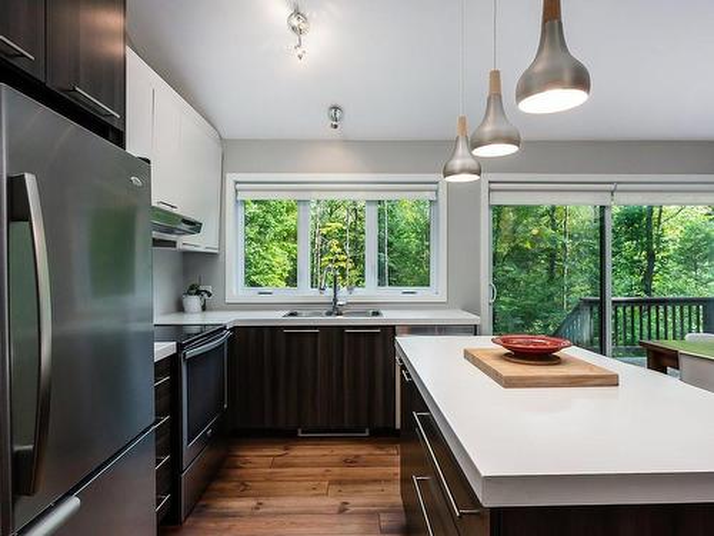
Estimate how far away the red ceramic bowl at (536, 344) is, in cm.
146.3
